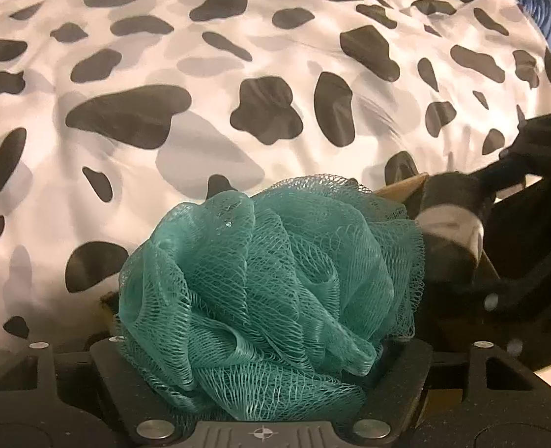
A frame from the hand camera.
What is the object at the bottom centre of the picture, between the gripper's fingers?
A teal mesh bath pouf
how much further back is the spot at (510,26) compared to the spot at (369,350)
(Unit: inches) Round it.
About 14 inches
Along the viewing direction, how far away is the cow-print duvet near (166,81), in inches? Round it.
About 12 inches
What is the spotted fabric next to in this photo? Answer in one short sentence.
The spotted fabric is next to an open box.
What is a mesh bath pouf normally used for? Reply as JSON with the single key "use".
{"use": "lathering soap and scrubbing the body while washing"}
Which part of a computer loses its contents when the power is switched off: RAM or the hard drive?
RAM
How far is the spot at (272,405) from where the picture was taken, in inches? Round it.
About 3 inches
How much farther from the camera is the spot at (82,179) than the spot at (207,251), in inches? Round it.
About 6 inches
